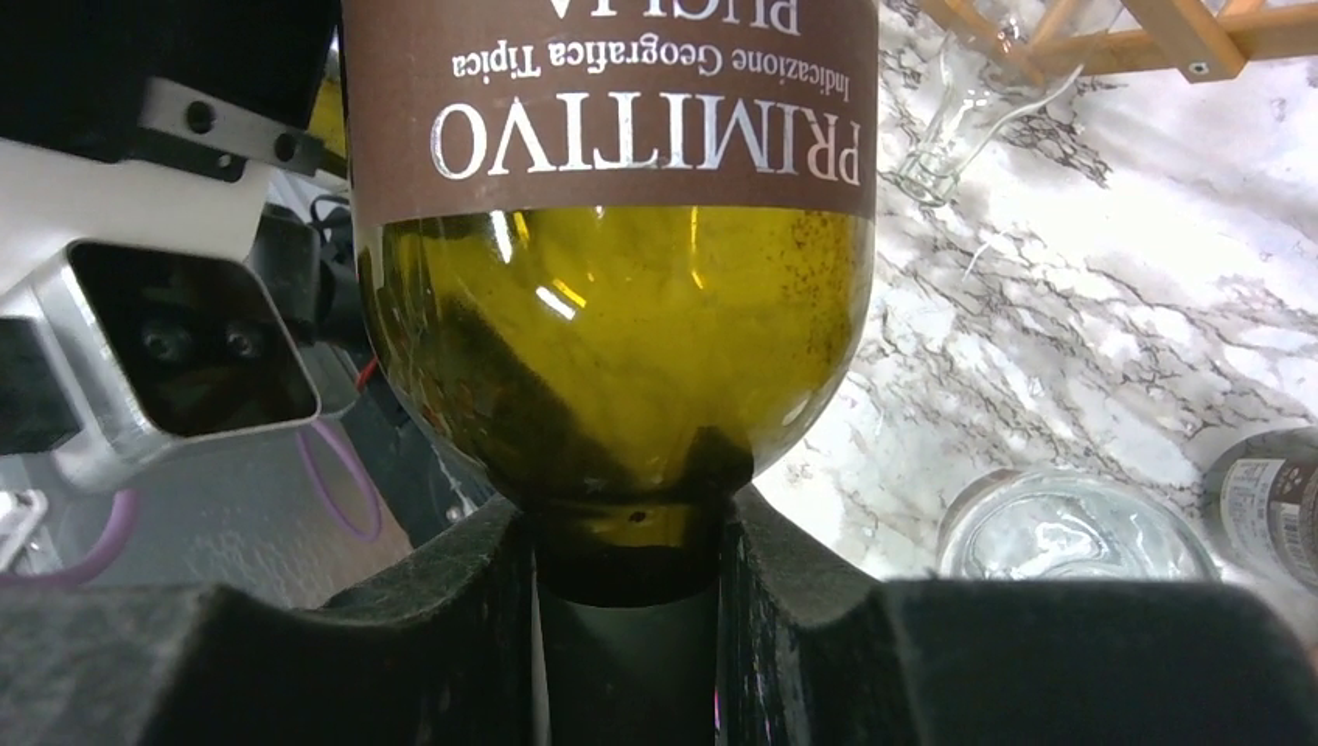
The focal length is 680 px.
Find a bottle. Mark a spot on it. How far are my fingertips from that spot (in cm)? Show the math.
Where the fingertips would meet: pixel (638, 462), depth ≈ 14.9 cm
Bottle: pixel (611, 148), depth ≈ 7.6 cm
Ahead = object depth − fingertip depth = 7.6 − 14.9 = -7.3 cm
Right of the fingertips ≈ -0.1 cm
Down from the fingertips ≈ -4.5 cm
Total distance = √(ahead² + right² + down²) = √((-7.3)² + (-0.1)² + (-4.5)²) = 8.6 cm
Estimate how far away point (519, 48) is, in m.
0.076
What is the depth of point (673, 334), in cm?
8.3
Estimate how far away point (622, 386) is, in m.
0.084
